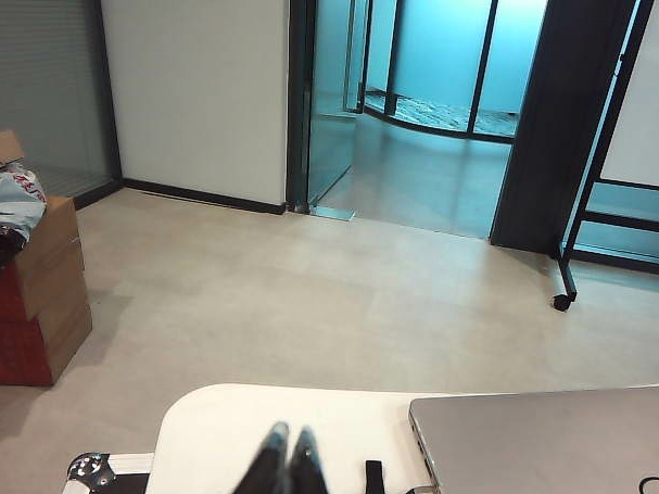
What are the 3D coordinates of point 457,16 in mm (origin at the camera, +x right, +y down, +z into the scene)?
(931, -1672, 3607)

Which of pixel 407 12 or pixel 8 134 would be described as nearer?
pixel 8 134

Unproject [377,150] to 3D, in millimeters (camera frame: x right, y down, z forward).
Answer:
(384, -776, 3957)

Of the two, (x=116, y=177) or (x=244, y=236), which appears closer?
(x=244, y=236)

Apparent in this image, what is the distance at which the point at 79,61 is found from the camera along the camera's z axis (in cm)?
241.2

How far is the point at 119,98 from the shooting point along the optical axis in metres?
2.634

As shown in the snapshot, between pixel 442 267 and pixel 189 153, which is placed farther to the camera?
pixel 189 153

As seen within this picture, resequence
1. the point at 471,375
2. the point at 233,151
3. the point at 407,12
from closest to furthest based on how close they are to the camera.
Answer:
the point at 471,375
the point at 233,151
the point at 407,12

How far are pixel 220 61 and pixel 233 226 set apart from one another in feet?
2.590

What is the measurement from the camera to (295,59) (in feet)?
7.557

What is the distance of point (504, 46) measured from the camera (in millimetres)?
3352

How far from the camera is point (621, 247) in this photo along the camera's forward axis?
2.321m

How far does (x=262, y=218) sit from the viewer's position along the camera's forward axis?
256.4 centimetres

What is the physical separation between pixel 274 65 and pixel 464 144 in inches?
93.84

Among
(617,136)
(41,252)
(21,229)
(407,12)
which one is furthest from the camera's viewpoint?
(407,12)

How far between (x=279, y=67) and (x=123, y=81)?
2.862 ft

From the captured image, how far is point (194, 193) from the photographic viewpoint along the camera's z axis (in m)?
2.739

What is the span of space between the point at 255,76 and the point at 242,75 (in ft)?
0.223

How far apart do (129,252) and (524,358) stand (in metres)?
1.631

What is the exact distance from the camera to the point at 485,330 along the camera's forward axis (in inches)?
69.37

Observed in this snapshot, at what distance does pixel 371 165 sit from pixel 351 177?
35.5 centimetres

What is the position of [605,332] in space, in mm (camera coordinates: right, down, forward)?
(1007, 314, 1791)

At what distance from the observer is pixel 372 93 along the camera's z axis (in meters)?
4.785
